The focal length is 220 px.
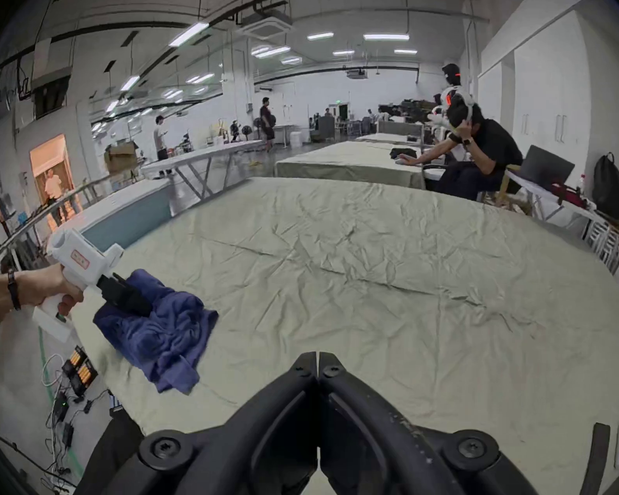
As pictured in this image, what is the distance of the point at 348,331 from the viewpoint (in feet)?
1.15

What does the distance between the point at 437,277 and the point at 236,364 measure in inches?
17.47

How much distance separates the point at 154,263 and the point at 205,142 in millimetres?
8815

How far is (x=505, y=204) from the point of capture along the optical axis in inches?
43.72

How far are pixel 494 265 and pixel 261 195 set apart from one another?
35.89 inches

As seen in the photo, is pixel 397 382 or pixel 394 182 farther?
pixel 394 182

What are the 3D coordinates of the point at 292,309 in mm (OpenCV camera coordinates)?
(-32, 116, 402)

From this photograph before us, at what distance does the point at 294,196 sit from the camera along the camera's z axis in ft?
3.02

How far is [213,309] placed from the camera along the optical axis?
16.21 inches

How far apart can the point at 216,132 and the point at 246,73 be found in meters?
2.56

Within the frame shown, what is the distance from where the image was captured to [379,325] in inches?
13.97

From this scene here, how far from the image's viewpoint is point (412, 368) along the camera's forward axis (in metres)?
0.28

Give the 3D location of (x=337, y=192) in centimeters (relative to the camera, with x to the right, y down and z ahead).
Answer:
(12.0, -23.8, 93.2)

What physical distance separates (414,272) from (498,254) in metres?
0.32

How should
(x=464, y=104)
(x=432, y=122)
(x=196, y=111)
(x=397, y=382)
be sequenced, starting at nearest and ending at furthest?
1. (x=397, y=382)
2. (x=464, y=104)
3. (x=432, y=122)
4. (x=196, y=111)

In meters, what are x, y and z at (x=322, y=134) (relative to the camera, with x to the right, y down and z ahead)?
(0.420, -3.887, 6.984)

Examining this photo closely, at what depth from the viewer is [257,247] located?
1.949 feet

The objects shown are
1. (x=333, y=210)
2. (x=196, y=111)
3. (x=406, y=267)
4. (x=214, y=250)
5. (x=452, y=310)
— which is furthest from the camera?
(x=196, y=111)

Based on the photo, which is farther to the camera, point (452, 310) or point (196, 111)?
point (196, 111)

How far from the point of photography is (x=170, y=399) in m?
0.25

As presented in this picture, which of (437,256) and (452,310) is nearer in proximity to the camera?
(452,310)

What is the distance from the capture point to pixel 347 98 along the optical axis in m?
6.72

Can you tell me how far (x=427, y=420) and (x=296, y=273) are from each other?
1.250 ft
